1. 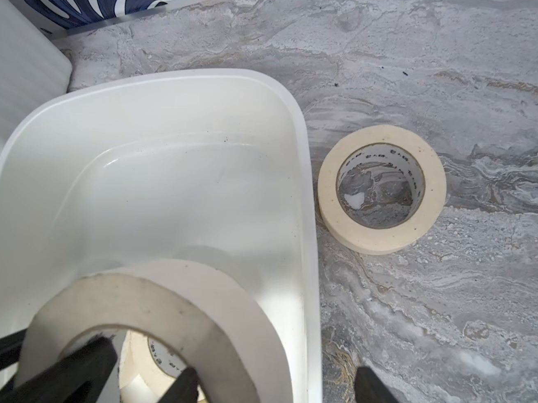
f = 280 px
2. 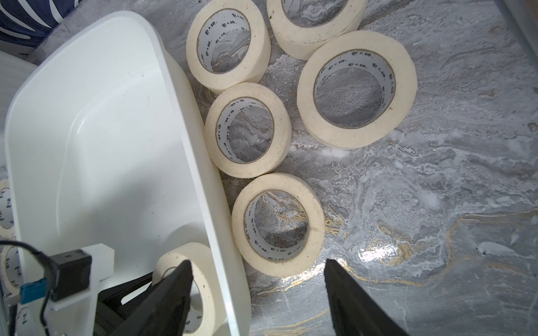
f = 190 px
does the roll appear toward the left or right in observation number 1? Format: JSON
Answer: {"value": "right"}
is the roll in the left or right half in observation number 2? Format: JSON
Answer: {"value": "right"}
